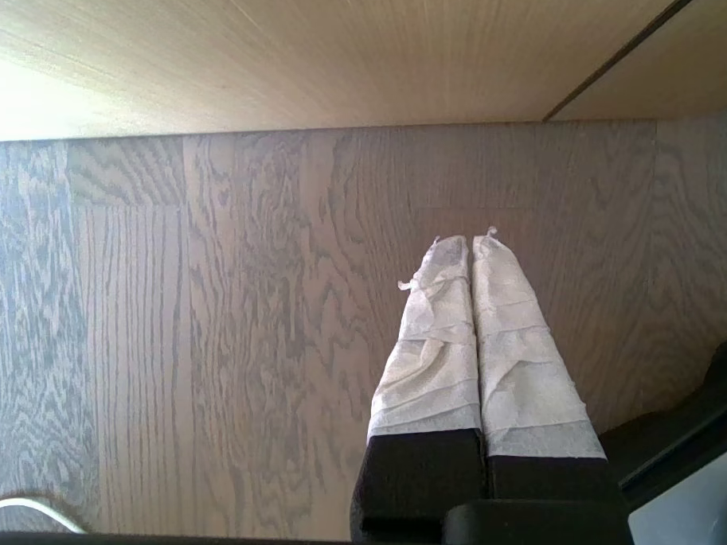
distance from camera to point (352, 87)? I'd estimate 37.3 cm.
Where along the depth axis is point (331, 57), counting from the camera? Somewhere near 30.3 cm.
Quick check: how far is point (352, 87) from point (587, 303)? Somewhere around 34.6 cm.
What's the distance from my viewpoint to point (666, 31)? Looks like 25.7 cm.
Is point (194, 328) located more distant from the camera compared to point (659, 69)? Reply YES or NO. YES
